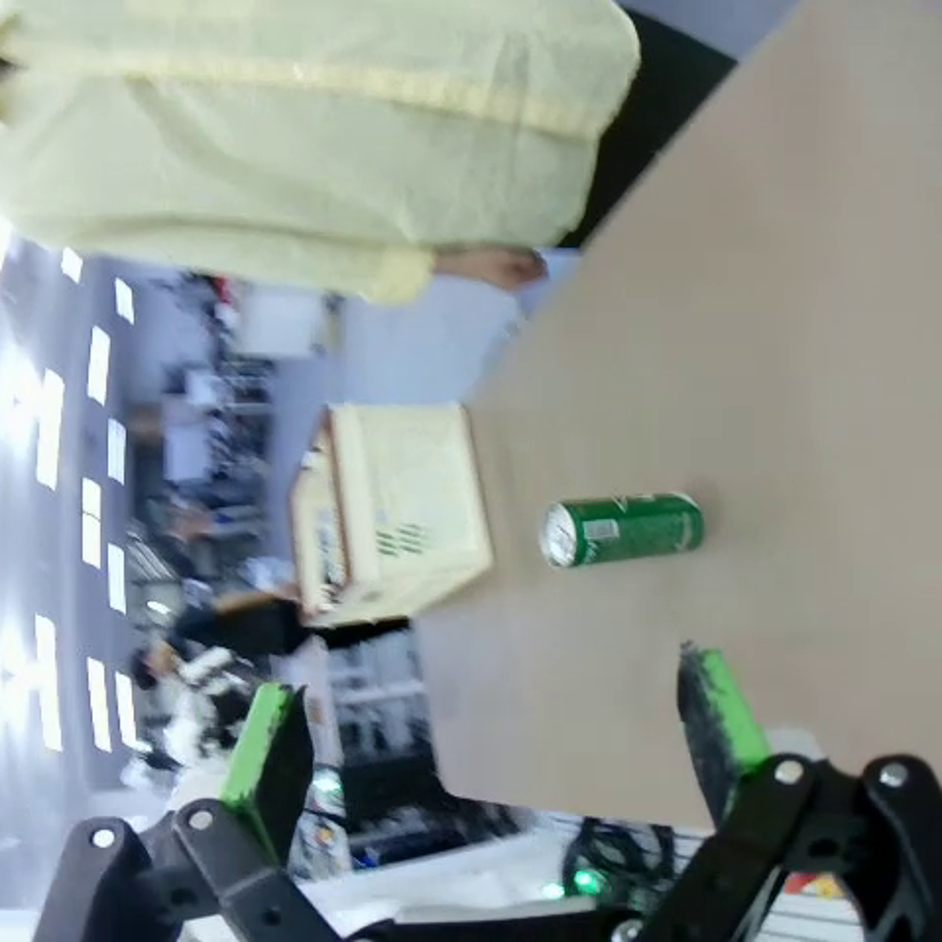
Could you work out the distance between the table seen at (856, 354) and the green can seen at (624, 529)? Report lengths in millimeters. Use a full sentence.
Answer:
In the real scene, the table and the green can are separated by 217 mm, point to point.
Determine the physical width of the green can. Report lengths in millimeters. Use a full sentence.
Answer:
Side to side, the width of the green can is about 48 mm.
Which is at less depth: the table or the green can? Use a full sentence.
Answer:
Looking at the table and the green can, the camera sits closer to the table.
